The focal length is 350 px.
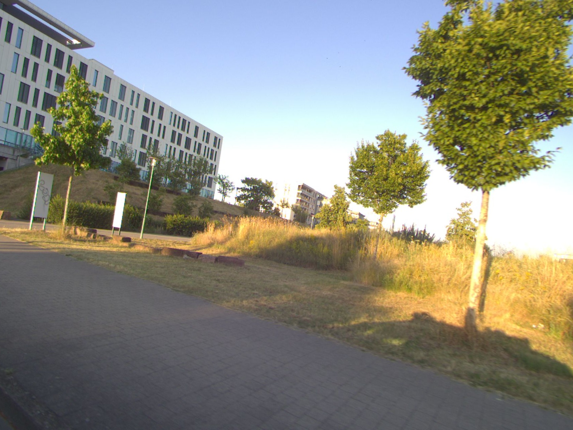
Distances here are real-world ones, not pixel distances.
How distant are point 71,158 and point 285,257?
9.25 m

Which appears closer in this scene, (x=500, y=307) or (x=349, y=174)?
(x=500, y=307)

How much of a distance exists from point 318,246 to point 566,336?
1132 centimetres

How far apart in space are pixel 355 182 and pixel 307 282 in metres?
6.80

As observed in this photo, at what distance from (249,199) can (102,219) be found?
4614 cm

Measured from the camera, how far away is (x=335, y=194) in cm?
3407

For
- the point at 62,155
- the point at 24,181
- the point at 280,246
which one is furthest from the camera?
the point at 24,181

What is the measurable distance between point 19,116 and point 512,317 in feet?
205

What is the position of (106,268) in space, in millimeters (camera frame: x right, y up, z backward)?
(-4024, -1142, -7712)

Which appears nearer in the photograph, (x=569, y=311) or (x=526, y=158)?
(x=526, y=158)

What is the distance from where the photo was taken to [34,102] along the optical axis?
169 feet

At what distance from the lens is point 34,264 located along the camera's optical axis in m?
6.99

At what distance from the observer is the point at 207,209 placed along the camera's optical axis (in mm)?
42135

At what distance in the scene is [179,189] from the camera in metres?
48.0

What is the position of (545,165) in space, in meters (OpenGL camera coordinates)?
(3.52, 0.65, -4.97)

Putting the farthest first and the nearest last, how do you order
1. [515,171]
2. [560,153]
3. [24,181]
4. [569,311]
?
[24,181], [569,311], [515,171], [560,153]

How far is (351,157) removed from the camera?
50.6 ft

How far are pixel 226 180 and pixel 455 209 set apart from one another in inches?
1799

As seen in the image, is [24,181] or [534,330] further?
[24,181]

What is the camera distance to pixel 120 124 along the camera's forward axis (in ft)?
215

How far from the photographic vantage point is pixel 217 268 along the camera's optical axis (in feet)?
34.9

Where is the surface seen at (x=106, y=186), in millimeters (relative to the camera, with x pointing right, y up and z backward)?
(-15562, 2325, -30151)

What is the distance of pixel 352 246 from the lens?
1865cm
